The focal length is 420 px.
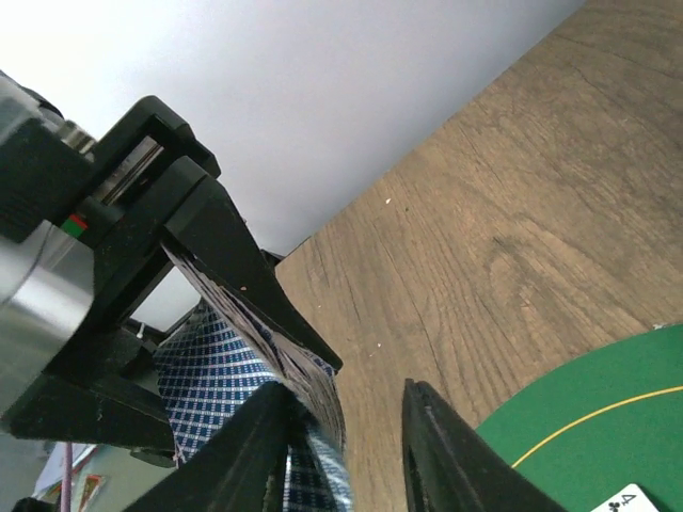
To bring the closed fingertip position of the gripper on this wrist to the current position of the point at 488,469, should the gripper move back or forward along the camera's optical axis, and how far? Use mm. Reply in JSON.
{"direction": "back", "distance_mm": 38}

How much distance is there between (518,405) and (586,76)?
321mm

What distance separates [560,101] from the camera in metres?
0.41

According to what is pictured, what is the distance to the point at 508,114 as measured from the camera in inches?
17.62

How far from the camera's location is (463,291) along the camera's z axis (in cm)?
37.5

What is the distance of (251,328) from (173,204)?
0.133 feet

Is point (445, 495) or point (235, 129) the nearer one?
point (445, 495)

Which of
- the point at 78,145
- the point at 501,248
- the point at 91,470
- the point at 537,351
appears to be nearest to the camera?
the point at 78,145

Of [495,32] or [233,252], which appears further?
[495,32]

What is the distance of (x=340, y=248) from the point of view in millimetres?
540

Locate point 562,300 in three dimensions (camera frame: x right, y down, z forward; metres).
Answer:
(0.168, 0.033, 0.310)

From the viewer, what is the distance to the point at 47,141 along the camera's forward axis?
2.39 inches

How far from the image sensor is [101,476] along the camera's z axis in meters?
0.67

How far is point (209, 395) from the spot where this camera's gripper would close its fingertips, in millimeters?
45

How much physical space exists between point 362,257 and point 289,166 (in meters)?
0.20

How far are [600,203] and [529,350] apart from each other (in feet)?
0.43

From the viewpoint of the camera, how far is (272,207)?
25.65 inches

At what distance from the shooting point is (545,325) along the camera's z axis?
310 mm

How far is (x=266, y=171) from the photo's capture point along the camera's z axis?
607mm

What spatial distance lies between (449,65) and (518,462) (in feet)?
1.56

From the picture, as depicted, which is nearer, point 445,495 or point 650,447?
point 445,495

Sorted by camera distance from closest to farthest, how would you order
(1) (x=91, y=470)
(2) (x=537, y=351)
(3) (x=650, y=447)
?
1. (3) (x=650, y=447)
2. (2) (x=537, y=351)
3. (1) (x=91, y=470)

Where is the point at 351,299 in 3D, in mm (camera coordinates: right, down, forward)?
(14, 50, 477)

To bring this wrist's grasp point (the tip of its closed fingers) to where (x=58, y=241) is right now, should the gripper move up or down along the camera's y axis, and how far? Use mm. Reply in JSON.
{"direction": "up", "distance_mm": 37}

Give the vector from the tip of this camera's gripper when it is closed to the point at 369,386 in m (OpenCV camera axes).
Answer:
(0.027, 0.090, 0.301)

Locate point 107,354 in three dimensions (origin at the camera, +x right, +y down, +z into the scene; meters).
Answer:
(-0.075, 0.032, 0.134)

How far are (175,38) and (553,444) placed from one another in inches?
21.16
